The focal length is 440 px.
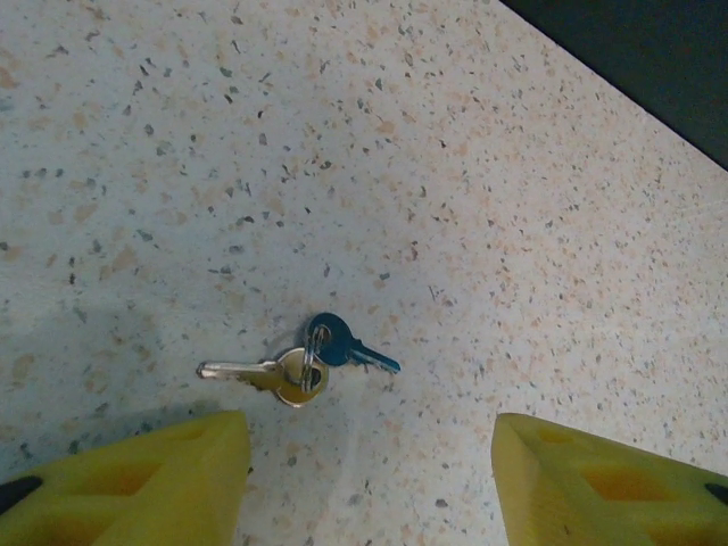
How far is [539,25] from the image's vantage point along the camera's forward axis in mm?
186

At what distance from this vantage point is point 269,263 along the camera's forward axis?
109 mm

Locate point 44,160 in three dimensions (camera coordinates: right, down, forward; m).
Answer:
(-0.064, -0.022, 0.088)

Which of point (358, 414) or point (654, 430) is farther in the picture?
point (654, 430)

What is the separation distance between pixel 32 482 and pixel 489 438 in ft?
0.383

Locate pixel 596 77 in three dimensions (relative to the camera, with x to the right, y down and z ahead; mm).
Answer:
(110, -92, 207)

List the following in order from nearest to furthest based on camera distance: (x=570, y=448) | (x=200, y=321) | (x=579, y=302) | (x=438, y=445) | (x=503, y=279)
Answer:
(x=570, y=448)
(x=200, y=321)
(x=438, y=445)
(x=503, y=279)
(x=579, y=302)

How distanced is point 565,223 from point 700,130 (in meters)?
0.135

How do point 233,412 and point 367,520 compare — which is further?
point 367,520

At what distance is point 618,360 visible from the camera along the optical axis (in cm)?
18.1

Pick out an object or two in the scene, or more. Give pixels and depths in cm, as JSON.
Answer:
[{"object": "blue-headed key", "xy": [341, 345], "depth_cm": 11.3}, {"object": "silver blade", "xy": [256, 371], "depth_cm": 10.3}]

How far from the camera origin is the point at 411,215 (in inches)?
5.32

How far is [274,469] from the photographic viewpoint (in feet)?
0.336

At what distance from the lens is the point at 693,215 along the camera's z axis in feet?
0.780

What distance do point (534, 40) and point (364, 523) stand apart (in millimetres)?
191

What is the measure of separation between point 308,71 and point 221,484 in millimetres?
105

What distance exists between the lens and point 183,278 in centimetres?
9.9

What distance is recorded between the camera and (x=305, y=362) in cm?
10.8
